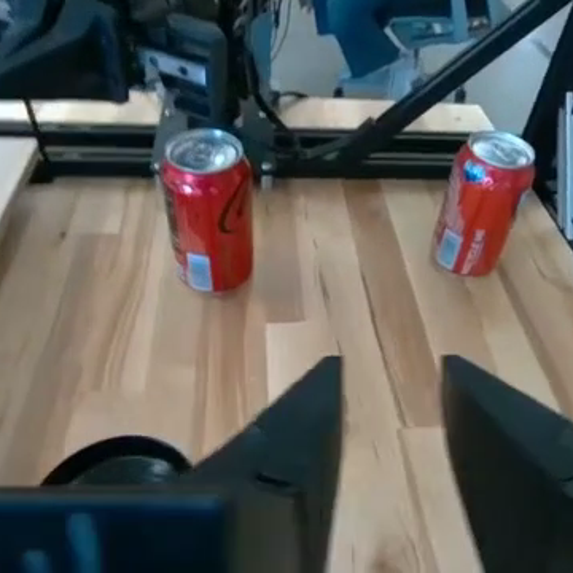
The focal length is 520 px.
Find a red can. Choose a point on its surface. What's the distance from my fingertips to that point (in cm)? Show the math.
Where the fingertips would meet: pixel (396, 381), depth ≈ 11.0 cm
Red can: pixel (492, 169), depth ≈ 40.0 cm
Ahead = object depth - fingertip depth = 40.0 - 11.0 = 29.0 cm
Right of the fingertips ≈ 10.1 cm
Down from the fingertips ≈ -11.3 cm
Total distance = √(ahead² + right² + down²) = √(29.0² + 10.1² + (-11.3)²) = 32.7 cm
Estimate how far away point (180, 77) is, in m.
0.315
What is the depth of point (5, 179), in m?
0.441
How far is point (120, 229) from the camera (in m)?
0.477
